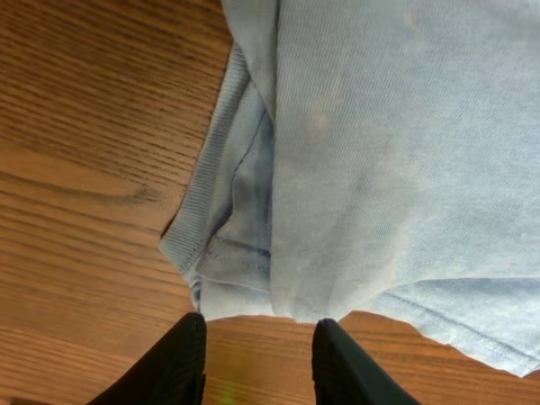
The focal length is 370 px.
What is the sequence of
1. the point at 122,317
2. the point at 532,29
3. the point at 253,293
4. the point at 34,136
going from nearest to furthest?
the point at 532,29 → the point at 34,136 → the point at 253,293 → the point at 122,317

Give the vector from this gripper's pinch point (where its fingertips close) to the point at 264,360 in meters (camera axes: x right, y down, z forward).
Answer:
(0.000, 0.058, 0.118)

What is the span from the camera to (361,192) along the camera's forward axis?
0.464ft

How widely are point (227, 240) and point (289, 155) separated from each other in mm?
49

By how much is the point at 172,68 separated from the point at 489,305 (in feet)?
0.576

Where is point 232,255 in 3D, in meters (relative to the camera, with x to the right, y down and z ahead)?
(-0.017, 0.024, 0.164)

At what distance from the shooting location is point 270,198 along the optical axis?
0.148 meters

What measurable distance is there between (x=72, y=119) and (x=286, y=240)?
95mm

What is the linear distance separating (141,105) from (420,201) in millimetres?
113

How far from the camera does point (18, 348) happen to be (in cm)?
21.1

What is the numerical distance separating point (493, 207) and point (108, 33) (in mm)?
158

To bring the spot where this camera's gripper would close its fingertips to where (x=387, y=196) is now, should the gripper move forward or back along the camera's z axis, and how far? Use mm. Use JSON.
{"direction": "forward", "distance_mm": 47}

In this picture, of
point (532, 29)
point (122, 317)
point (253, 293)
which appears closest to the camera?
point (532, 29)

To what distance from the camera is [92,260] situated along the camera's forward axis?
0.173 meters

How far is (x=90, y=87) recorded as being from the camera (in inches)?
5.11

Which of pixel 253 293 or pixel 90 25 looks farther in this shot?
pixel 253 293

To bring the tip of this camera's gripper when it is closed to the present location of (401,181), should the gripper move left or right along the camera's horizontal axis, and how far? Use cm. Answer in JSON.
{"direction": "right", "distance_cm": 5.3}

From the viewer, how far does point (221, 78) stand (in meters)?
0.128

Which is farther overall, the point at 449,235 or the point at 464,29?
the point at 449,235

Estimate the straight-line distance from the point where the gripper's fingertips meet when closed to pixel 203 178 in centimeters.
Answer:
7.3

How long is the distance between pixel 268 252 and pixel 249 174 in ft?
0.120

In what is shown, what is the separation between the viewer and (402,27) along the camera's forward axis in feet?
0.384

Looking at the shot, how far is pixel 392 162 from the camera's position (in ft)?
0.453

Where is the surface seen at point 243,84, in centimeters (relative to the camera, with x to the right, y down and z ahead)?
(-0.9, -4.1, 12.8)

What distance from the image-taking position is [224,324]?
196 mm

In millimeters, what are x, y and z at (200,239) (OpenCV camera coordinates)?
(-31, 17, 165)

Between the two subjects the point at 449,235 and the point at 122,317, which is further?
the point at 122,317
